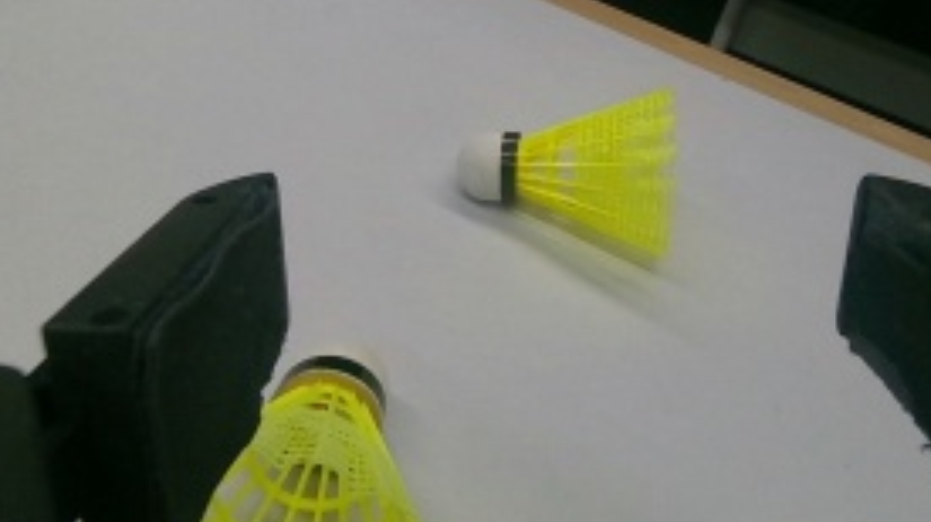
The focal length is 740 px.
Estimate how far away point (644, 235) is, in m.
0.260
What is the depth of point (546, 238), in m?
0.276
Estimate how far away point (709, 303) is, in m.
0.267
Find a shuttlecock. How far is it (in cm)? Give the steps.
Position in the image: (583, 171)
Edge pixels: (458, 176), (668, 176)
Size in the image = 668 - 458 = 210 px
Real size ≈ 7.8 cm
Distance from the camera = focal length × real size / size in the image = 740 × 7.8 / 210 = 27.5 cm
